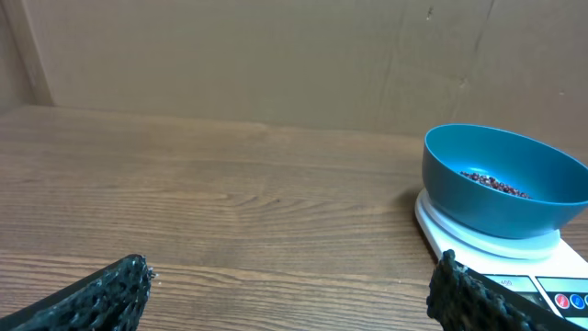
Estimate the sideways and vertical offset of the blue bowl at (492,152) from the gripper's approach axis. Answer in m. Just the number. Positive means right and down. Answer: [0.262, 0.083]
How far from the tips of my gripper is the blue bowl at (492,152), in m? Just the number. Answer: 0.400
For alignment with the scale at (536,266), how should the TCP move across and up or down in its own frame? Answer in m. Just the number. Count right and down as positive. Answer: [0.242, 0.147]
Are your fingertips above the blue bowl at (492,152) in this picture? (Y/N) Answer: N.
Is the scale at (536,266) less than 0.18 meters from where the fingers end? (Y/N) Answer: N.
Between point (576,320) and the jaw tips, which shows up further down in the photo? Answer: Point (576,320).
